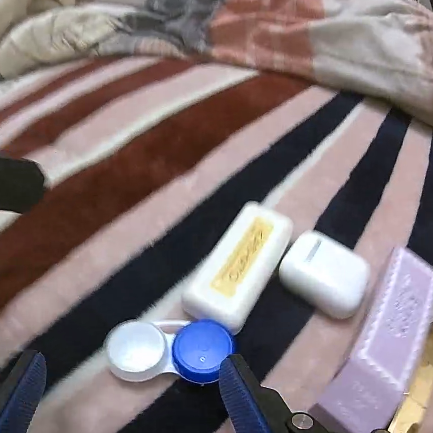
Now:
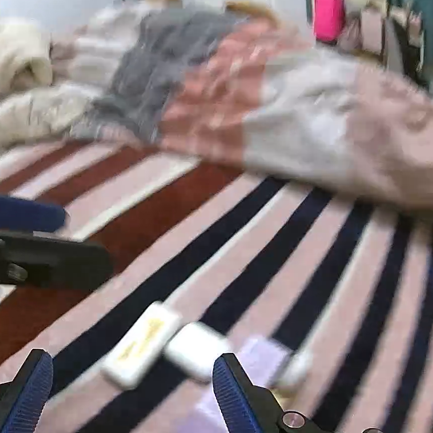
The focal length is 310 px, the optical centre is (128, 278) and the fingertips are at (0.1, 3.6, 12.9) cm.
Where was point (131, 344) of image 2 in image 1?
[229, 258]
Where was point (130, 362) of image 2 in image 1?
[232, 285]
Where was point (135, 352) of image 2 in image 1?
[237, 269]
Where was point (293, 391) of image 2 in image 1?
out of view
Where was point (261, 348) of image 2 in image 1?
[410, 266]
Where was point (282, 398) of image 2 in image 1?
out of view
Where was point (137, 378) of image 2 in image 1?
[243, 310]
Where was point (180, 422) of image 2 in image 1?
[319, 385]
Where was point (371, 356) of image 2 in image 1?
out of view
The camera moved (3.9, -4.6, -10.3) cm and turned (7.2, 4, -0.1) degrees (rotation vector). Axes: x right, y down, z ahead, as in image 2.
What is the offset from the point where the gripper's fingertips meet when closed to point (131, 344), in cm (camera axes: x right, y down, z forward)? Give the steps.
In image 1: (229, 258)
Lens distortion: small
Without the rotation = (229, 258) rotated by (-7.2, -4, 0.1) degrees = (206, 297)
Shift in x = 206 - 131 = 75 px
Pixels from centre = 206 - 128 = 78 px
Depth = (focal length × move right - pixels from centre × move ahead) / shift = (310 × 3.9 - 78 × (-10.3)) / 75 = (1209 - (-803.4)) / 75 = 2012.4 / 75 = 26.8 cm
Right of the camera = (x - centre x) × depth / focal length = (131 - 128) × 26.8 / 310 = 0.3 cm
Down from the camera = (y - centre y) × depth / focal length = (344 - 278) × 26.8 / 310 = 5.7 cm
Offset = (right, down, depth) - fingertips = (0.3, 5.7, 26.8) - (0.1, 3.6, 12.9) = (0.2, 2.1, 13.9) cm
Between the fingers? no
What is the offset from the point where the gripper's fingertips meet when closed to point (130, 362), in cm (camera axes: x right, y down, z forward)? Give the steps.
In image 1: (232, 285)
Lens distortion: small
Without the rotation = (232, 285) rotated by (-7.2, -4, 0.1) degrees = (209, 324)
Shift in x = 209 - 130 = 79 px
Pixels from centre = 209 - 128 = 81 px
Depth = (focal length × move right - pixels from centre × move ahead) / shift = (310 × 3.9 - 81 × (-10.3)) / 79 = (1209 - (-834.3)) / 79 = 2043.3 / 79 = 25.9 cm
Right of the camera ≈ 0.2 cm
Down from the camera ≈ 7.2 cm
Offset = (right, down, depth) - fingertips = (0.2, 7.2, 25.9) - (0.1, 3.6, 12.9) = (0.1, 3.6, 13.0) cm
Between the fingers? no
